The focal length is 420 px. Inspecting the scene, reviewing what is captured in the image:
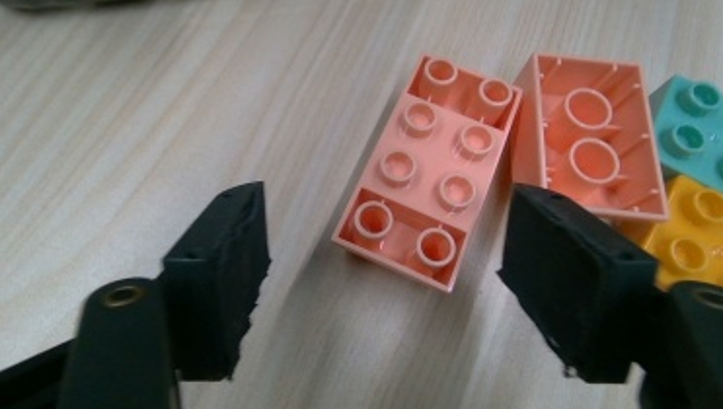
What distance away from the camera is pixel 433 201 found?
0.113 meters

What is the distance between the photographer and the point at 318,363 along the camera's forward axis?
4.48 inches

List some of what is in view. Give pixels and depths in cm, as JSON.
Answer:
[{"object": "salmon brick", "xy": [425, 180], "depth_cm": 11.5}, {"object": "teal brick", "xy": [712, 135], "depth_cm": 12.2}, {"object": "orange brick", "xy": [708, 238], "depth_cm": 11.1}]

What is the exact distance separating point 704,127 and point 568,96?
42 millimetres

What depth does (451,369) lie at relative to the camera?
4.53 inches

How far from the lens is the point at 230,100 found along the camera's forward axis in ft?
0.456

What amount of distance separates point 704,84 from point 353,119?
4.05 inches

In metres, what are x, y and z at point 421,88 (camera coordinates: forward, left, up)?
(0.128, -0.018, 0.035)

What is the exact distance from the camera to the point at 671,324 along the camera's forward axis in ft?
0.204

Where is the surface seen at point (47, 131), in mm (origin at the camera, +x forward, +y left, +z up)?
(132, 101, 24)

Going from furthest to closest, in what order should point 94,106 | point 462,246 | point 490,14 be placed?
1. point 490,14
2. point 94,106
3. point 462,246

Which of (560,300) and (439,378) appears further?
(439,378)

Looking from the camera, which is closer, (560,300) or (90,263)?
(560,300)

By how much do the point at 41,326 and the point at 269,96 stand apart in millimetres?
94

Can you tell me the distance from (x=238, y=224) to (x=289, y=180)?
0.054 metres

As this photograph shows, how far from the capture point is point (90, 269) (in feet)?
0.389

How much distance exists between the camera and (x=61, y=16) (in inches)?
5.79

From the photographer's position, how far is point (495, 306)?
0.398ft
